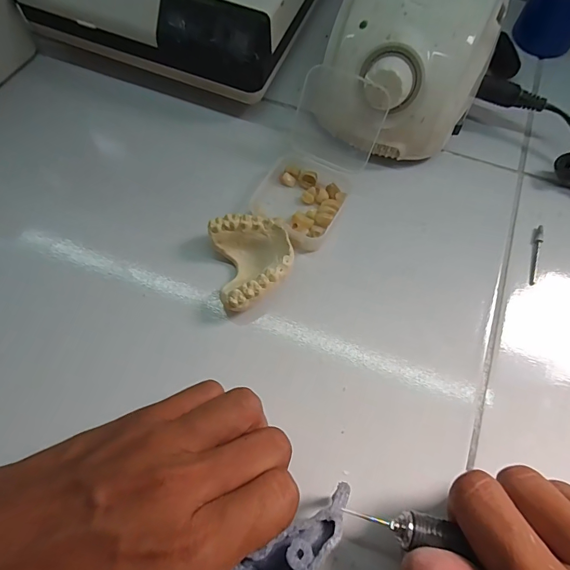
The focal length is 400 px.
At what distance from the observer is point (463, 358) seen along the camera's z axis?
0.241 m

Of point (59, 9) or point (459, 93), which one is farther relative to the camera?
point (59, 9)

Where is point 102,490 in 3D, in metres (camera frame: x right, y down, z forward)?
(-0.072, 0.082, 0.158)

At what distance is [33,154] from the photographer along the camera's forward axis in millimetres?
375

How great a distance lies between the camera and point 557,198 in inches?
11.16

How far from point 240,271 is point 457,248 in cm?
14.7

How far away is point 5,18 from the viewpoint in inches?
11.69

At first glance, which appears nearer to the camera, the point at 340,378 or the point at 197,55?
the point at 340,378

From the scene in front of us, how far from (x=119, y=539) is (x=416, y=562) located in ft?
0.378

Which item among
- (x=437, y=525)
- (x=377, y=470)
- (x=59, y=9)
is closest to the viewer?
(x=437, y=525)

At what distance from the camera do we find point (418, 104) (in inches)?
9.99

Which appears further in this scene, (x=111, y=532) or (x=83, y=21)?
(x=83, y=21)

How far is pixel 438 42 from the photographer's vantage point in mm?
239

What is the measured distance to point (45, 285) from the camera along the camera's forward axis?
1.445ft

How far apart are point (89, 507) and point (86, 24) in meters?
0.307

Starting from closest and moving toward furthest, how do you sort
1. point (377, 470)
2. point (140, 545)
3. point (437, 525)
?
point (140, 545)
point (437, 525)
point (377, 470)

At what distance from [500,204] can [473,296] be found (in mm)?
76

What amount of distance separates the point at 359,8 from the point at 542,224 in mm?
187

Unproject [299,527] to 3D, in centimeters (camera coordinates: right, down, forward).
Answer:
(0.7, 11.1, 18.1)

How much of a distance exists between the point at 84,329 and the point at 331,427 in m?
0.383

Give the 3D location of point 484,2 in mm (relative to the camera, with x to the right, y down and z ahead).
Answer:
(121, -172, 243)

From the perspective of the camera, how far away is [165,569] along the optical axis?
0.145 metres

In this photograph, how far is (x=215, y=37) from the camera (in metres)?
0.259
